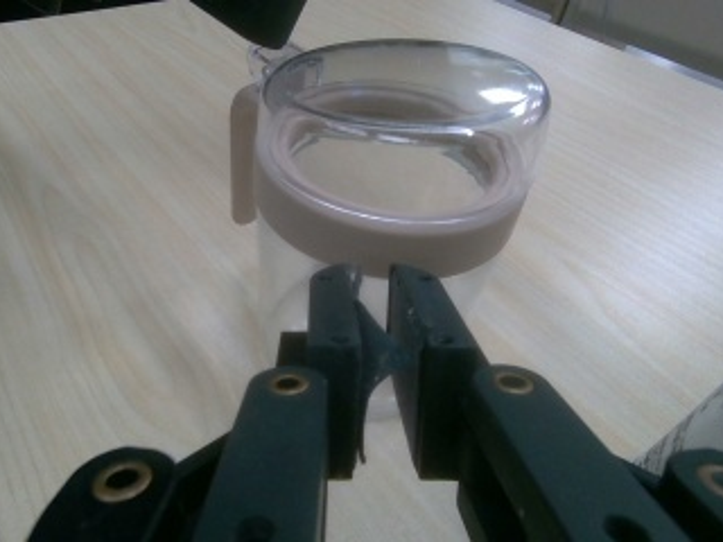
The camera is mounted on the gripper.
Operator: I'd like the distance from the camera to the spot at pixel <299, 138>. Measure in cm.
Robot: about 13.8 centimetres
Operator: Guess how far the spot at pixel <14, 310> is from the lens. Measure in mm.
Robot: about 193 millimetres
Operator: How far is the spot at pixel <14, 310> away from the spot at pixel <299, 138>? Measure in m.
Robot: about 0.149 metres
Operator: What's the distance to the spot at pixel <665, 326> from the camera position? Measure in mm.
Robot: about 238 millimetres
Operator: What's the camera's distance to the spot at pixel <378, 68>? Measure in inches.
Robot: about 6.4 inches
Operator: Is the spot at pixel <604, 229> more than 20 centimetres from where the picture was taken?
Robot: yes
